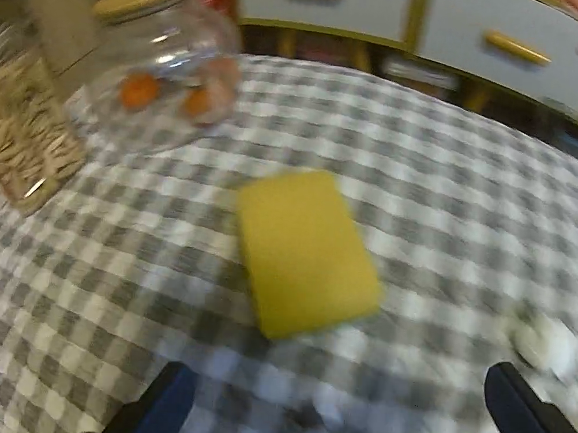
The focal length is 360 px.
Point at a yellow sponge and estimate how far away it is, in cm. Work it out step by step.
Pixel: (305, 250)
Endpoints: (243, 265), (362, 237)
Size in pixels = sqrt((362 - 243)**2 + (265 - 237)**2) = 122 px
Physical size ~ 6.0 cm
Distance from the camera = focal length * physical size / size in pixels = 360 * 6.0 / 122 = 17.7 cm
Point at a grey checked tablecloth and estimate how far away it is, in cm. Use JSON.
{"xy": [411, 194], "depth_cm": 23.8}
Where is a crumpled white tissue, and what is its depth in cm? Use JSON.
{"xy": [546, 342], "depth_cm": 17.3}
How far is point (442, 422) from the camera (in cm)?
16.7
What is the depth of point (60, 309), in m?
0.17
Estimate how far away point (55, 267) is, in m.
0.19
